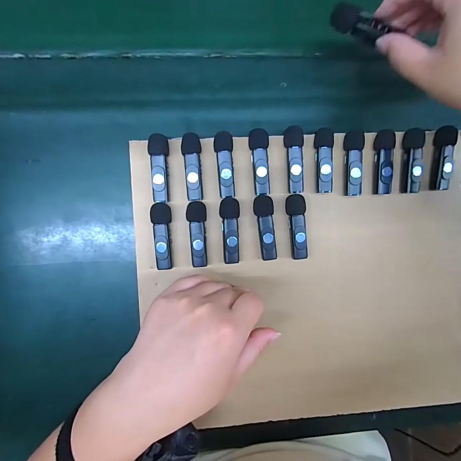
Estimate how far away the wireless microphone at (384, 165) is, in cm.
28.6
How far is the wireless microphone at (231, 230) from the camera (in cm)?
27.7
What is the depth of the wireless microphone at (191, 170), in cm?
27.3
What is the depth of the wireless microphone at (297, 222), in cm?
28.2
